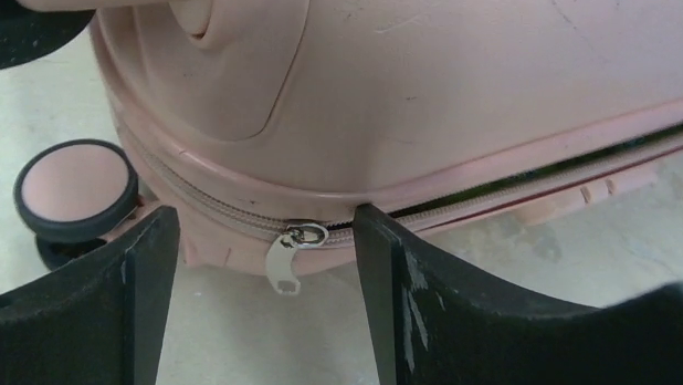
Which way should I push the silver zip slider to get it farther from the wheel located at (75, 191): right or left, from the camera's view?
right

If this image were projected onto a thin translucent screen, which side of the wheel would the silver zip slider seem to be on, right or left, to someone standing behind the screen?
left

